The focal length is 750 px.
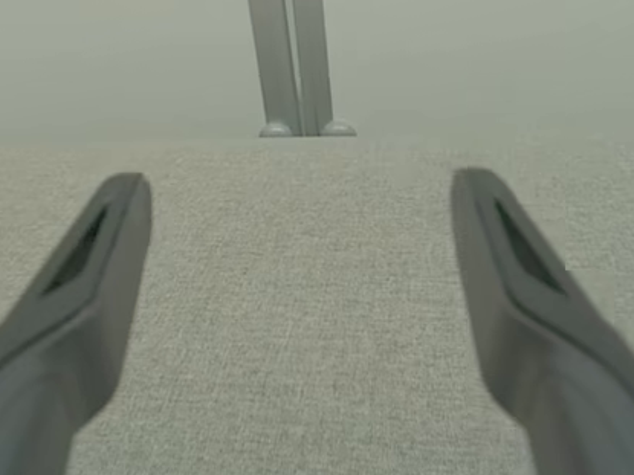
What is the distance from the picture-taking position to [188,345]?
0.327 m

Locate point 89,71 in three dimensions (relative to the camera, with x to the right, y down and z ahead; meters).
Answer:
(-0.262, -0.191, 0.840)

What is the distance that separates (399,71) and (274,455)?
57.7 centimetres

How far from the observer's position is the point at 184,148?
1.668 feet

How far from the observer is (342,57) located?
2.588ft

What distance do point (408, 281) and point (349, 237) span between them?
4.8 cm

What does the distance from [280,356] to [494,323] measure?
0.769 ft

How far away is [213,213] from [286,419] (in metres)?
0.160

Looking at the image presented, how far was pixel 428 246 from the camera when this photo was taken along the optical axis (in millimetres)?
375

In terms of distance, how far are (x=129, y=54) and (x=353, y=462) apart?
25.78 inches

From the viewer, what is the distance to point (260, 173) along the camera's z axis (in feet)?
1.514

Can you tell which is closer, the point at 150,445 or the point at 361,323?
the point at 150,445

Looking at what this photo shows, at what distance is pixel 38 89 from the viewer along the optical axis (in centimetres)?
86.1

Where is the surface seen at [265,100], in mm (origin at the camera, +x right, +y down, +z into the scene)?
(-57, -153, 830)

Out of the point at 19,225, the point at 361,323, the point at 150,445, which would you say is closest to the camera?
the point at 150,445

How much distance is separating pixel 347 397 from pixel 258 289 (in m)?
0.078

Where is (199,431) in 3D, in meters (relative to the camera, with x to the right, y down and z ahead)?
(-0.044, 0.072, 0.291)

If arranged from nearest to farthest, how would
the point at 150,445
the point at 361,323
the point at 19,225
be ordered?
the point at 150,445
the point at 361,323
the point at 19,225

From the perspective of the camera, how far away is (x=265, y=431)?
0.948ft

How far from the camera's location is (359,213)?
40.9 centimetres

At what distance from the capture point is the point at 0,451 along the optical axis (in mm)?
70

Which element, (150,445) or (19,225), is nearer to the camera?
(150,445)
